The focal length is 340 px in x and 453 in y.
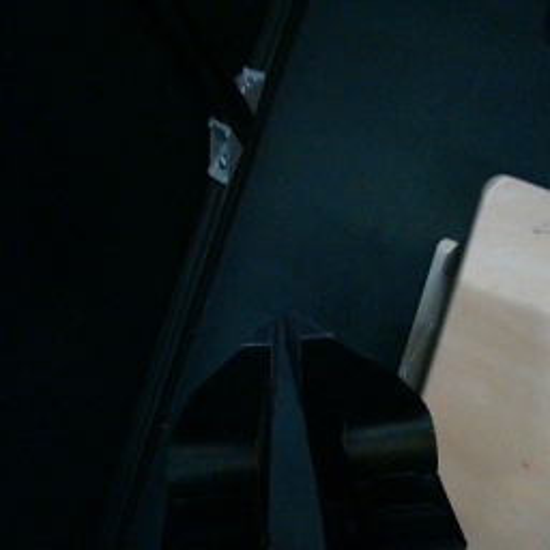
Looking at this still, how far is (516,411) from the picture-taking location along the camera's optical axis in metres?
0.138

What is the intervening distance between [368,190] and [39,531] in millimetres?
309

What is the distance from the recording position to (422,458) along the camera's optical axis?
0.235 feet

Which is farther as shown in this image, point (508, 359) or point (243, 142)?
point (243, 142)

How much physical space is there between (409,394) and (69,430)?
24.1cm

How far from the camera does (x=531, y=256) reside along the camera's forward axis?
0.141 meters

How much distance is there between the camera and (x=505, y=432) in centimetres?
13.8

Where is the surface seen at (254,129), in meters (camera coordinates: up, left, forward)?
(0.098, 0.020, 0.291)

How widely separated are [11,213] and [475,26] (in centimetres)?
32.9

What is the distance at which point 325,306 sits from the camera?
0.273m

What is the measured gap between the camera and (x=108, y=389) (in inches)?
10.01

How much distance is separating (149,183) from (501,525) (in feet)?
0.782

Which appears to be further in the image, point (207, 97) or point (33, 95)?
point (207, 97)

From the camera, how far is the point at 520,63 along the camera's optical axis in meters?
0.253

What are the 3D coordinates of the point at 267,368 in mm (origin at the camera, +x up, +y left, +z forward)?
(-19, 3, 98)

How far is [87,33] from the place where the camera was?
16.5 cm

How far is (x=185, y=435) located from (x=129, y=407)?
243 millimetres

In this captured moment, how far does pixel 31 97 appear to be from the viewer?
0.151 m

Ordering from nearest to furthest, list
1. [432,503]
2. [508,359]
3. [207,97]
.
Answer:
[432,503], [508,359], [207,97]

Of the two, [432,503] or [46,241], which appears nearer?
[432,503]

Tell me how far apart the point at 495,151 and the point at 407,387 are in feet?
0.775

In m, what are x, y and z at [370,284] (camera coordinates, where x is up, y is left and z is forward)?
(-0.003, -0.074, 0.266)

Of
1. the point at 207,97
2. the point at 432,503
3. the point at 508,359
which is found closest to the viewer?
the point at 432,503
